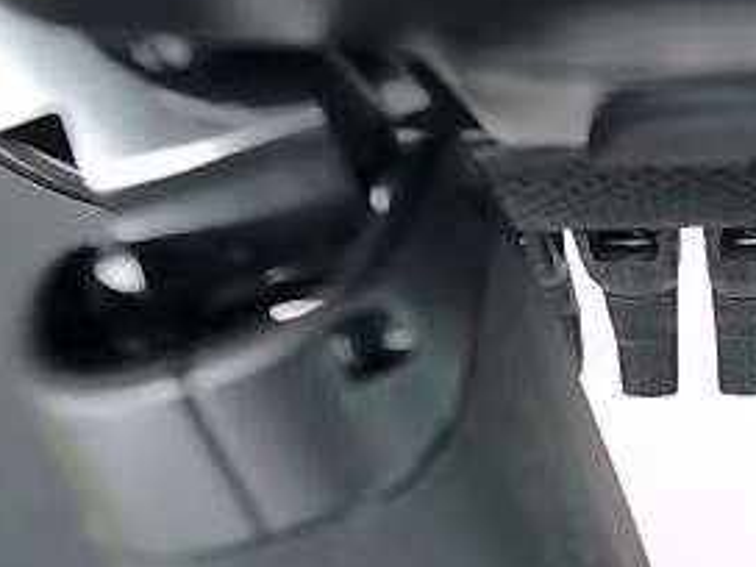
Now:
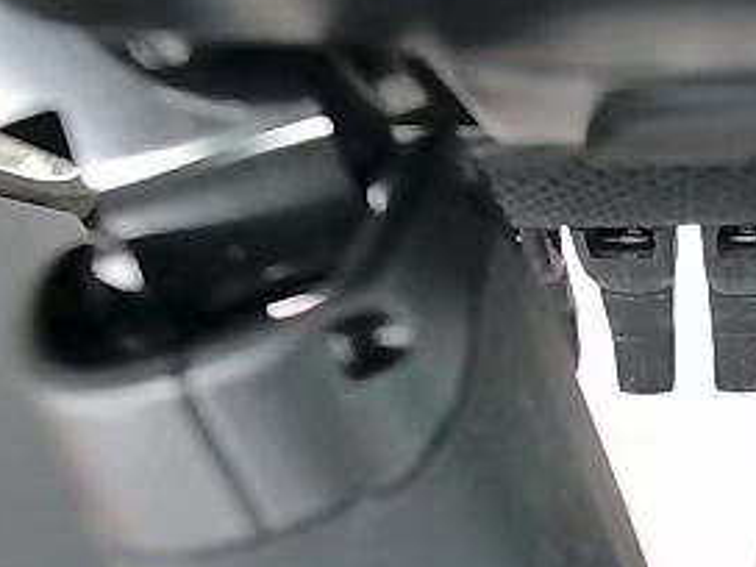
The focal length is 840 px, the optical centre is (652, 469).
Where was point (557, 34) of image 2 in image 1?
on the gripper
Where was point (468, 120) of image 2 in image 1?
on the gripper
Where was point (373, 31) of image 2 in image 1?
on the gripper
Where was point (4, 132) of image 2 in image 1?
on the gripper
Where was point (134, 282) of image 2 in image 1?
on the gripper
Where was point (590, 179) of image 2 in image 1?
on the gripper
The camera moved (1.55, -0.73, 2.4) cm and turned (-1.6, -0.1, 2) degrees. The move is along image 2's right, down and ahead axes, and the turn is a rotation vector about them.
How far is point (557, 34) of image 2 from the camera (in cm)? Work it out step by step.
In image 1: it moves with the camera, so can't triangulate
Estimated depth ≈ 4.9 cm
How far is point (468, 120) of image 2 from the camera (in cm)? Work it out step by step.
In image 1: it moves with the camera, so can't triangulate
Estimated depth ≈ 6.6 cm
